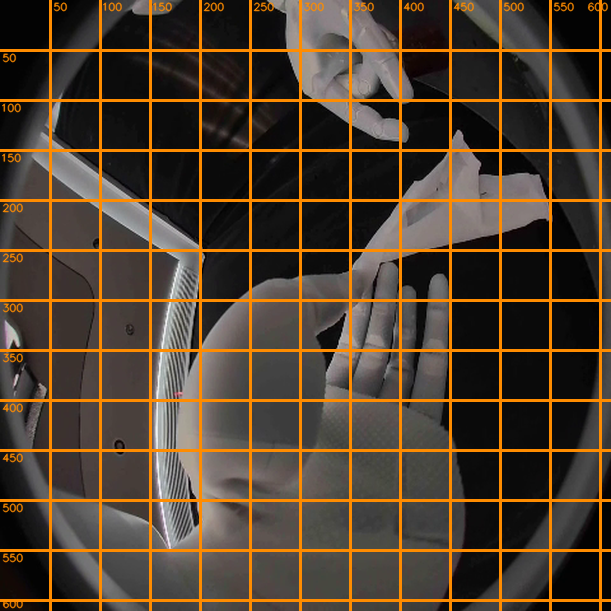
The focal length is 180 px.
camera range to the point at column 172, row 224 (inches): 45
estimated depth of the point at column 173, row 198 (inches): 40
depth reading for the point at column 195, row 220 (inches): 47
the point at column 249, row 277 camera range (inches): 35
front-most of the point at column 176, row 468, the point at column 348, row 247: point at column 348, row 247
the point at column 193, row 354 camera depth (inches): 43
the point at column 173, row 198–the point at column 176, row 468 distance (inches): 62
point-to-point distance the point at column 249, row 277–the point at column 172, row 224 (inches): 39
